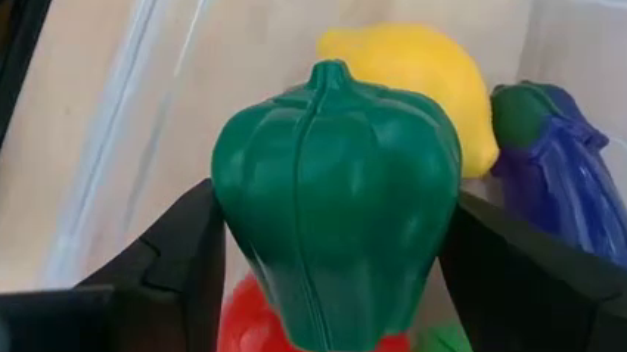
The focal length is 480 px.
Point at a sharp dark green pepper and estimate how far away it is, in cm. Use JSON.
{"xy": [337, 171], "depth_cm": 8.1}
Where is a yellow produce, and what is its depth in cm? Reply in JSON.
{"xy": [399, 55], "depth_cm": 12.7}
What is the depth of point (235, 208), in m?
0.088
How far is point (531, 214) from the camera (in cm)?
12.3
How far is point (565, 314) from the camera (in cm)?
6.6
